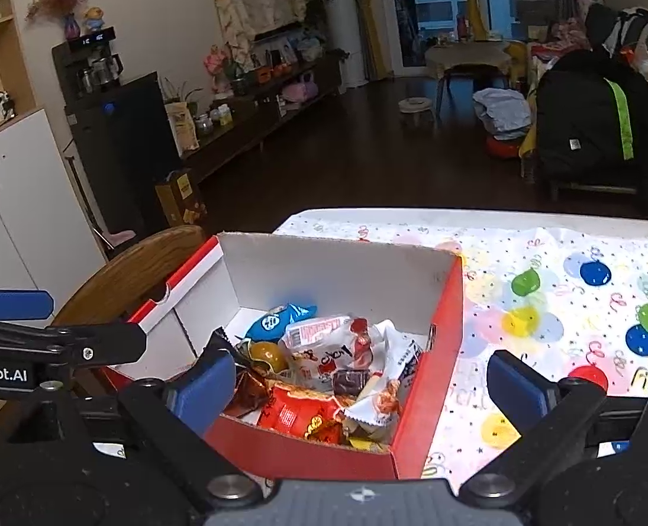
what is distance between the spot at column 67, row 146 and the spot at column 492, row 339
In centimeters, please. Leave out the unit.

239

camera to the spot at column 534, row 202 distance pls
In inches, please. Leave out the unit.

77

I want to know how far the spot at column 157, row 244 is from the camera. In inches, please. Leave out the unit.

28

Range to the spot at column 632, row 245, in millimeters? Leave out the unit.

486

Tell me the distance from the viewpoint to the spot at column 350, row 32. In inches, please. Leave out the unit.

167

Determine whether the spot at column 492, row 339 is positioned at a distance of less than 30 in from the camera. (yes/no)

Yes

